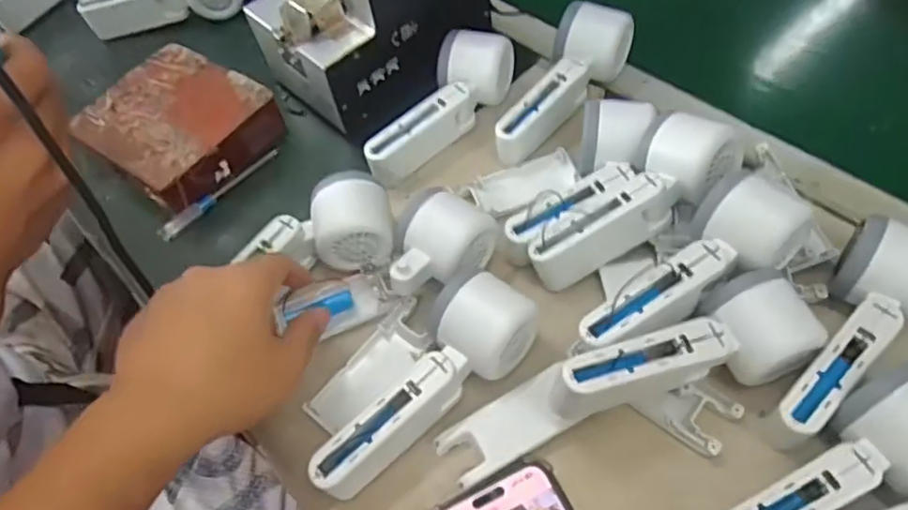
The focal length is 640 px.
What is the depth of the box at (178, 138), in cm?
56.9
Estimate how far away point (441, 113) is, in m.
0.51
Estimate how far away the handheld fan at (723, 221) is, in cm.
40.4
